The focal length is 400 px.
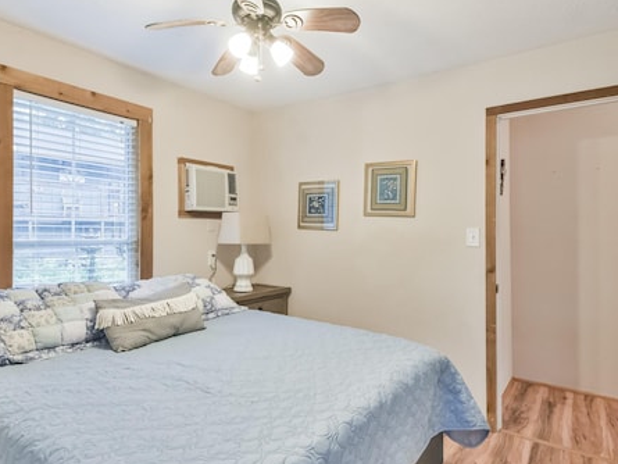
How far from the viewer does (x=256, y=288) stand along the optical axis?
3.48 metres

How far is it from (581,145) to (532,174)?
387 mm

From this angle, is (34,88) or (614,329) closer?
(34,88)

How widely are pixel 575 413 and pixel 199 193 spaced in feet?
10.4

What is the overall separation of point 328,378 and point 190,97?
2532 millimetres

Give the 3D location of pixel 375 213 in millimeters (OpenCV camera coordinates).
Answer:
(507, -142, 3068)

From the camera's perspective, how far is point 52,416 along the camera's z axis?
122 cm

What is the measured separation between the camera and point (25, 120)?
2.28m

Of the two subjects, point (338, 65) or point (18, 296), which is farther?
point (338, 65)

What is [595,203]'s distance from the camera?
10.1ft

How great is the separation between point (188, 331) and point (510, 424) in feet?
7.13

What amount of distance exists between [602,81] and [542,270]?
1585 mm

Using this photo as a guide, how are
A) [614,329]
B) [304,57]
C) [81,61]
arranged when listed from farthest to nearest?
[614,329] > [81,61] > [304,57]

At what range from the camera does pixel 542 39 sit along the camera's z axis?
232 cm

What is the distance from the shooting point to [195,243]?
3225mm

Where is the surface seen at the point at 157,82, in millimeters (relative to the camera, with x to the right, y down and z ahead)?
(-1101, -1085, 2934)

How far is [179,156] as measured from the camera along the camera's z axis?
3107 mm

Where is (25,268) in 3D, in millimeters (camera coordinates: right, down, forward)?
(-1619, 211, 2295)

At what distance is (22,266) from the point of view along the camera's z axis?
2284 mm

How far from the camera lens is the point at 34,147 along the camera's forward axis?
2325 mm

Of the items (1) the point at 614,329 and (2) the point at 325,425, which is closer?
(2) the point at 325,425

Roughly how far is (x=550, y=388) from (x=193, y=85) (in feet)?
12.1

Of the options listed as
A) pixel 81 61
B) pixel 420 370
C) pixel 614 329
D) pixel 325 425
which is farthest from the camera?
pixel 614 329
